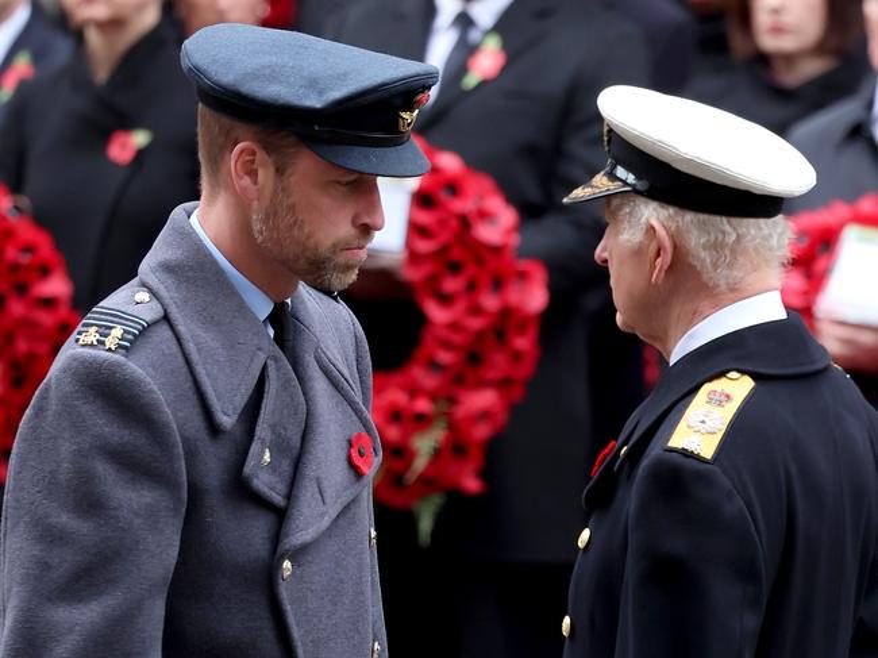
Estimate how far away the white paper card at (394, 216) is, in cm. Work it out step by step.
Opposite edges: (399, 178), (389, 253)
Actual size ~ 18.3 cm
Size in the image = sqrt((399 - 389)**2 + (253 - 178)**2) = 76 px
Focal length ~ 3860 px
Depth = focal length * actual size / size in the image = 3860 * 18.3 / 76 = 929.4 cm
